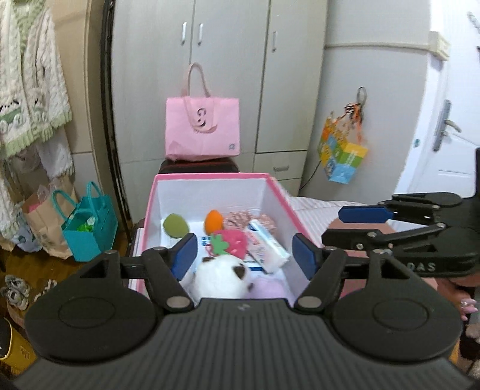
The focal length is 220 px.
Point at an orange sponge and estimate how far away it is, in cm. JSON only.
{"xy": [214, 220], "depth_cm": 38.5}
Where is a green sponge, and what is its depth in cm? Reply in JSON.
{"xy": [175, 226], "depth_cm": 37.7}
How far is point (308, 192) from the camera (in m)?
1.402
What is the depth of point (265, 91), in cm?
104.7
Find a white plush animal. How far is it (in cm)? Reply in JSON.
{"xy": [220, 276], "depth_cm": 25.2}
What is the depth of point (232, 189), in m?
0.413
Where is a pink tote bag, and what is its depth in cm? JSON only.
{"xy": [202, 129], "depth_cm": 91.6}
